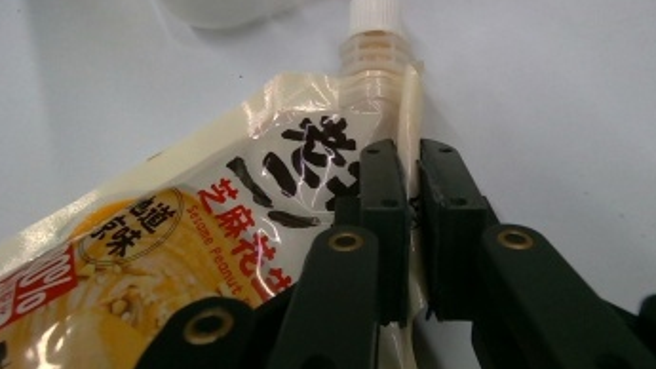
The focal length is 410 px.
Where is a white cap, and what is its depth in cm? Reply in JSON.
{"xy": [375, 10], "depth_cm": 11.0}
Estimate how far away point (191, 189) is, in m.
0.105
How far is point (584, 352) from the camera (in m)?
0.046
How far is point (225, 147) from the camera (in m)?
0.115
